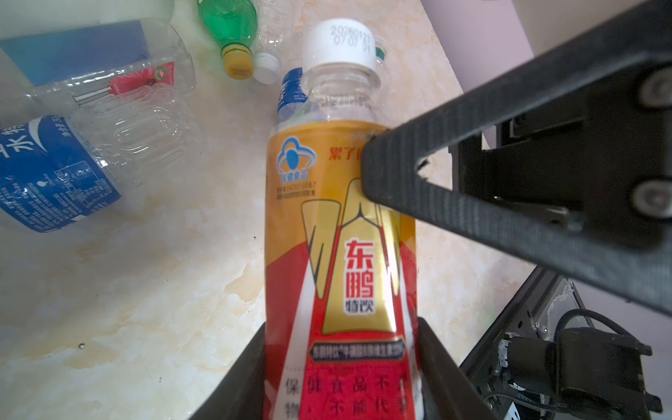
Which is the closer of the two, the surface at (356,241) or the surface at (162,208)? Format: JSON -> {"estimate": "surface at (356,241)"}
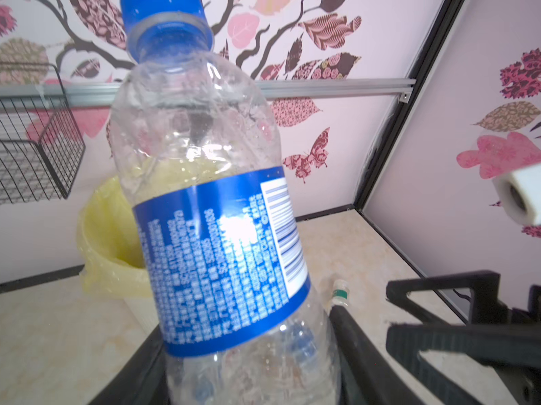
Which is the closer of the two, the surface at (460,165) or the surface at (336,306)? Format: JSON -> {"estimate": "surface at (336,306)"}
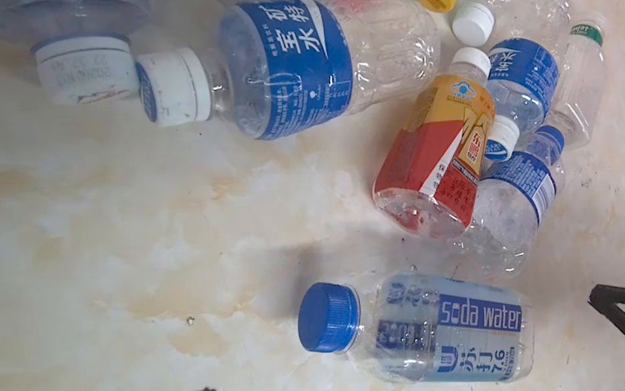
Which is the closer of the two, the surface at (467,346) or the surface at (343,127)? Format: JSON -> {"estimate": "surface at (467,346)"}
